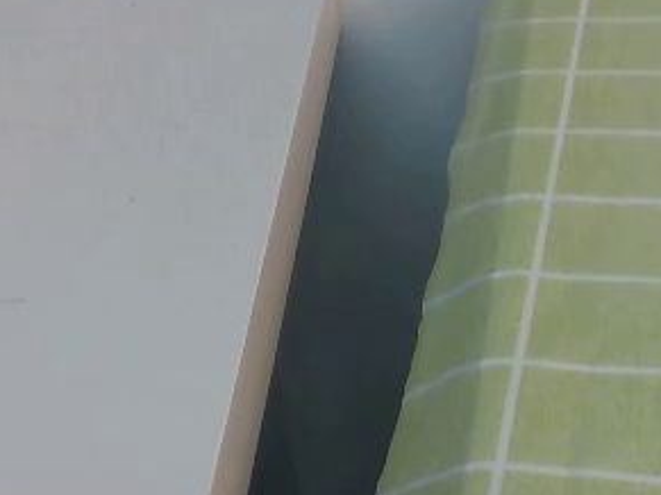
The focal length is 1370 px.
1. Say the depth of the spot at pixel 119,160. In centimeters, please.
48.3
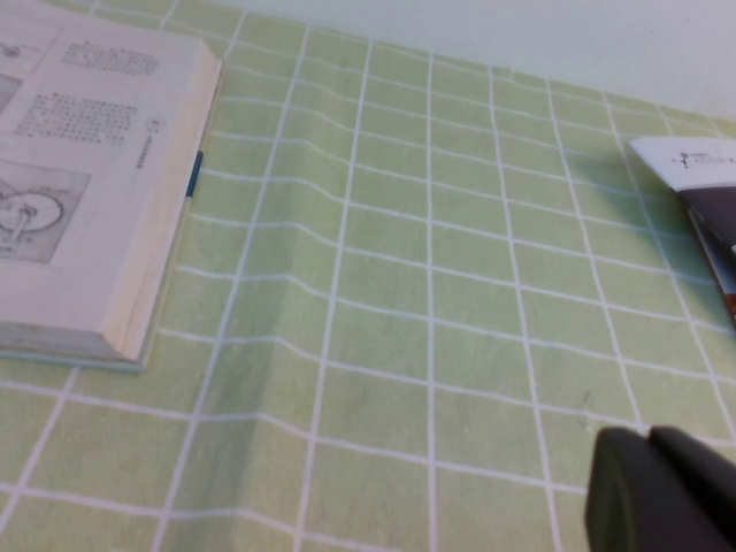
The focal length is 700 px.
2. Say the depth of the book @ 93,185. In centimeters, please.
32.1
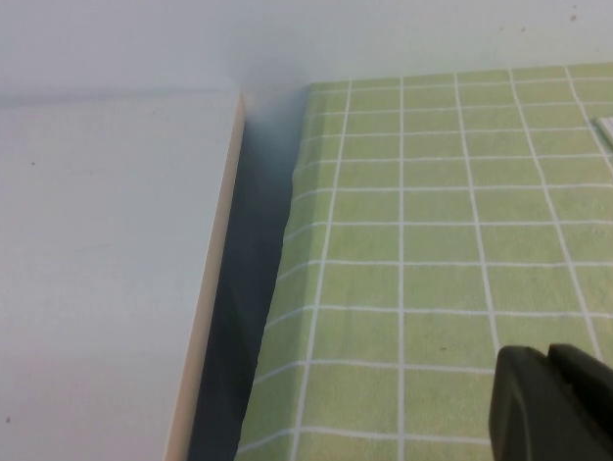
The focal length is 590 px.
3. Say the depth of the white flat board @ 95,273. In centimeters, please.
39.1
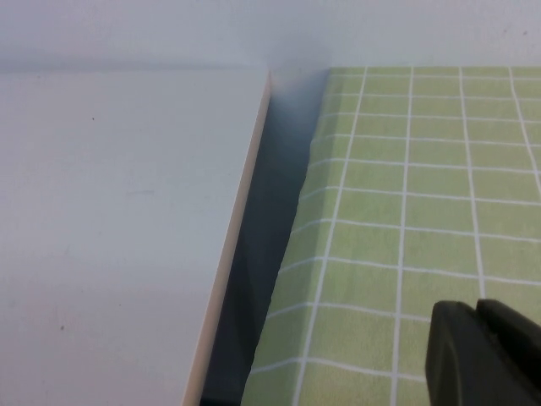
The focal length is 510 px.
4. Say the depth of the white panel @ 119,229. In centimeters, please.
38.8
